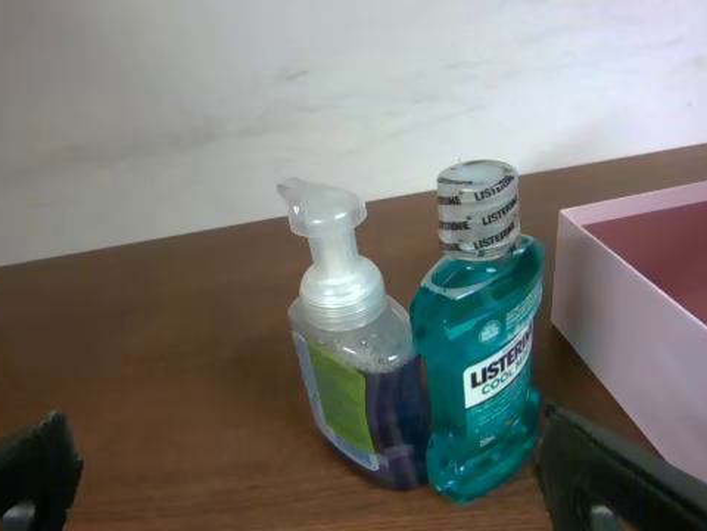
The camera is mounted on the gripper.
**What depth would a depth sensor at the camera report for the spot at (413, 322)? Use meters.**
0.209 m

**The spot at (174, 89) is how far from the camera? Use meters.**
0.539 m

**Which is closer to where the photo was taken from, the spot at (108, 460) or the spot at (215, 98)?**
the spot at (108, 460)

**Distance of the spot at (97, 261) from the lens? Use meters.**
0.594 m

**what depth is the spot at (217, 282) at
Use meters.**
0.502 m

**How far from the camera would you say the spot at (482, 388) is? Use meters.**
0.221 m

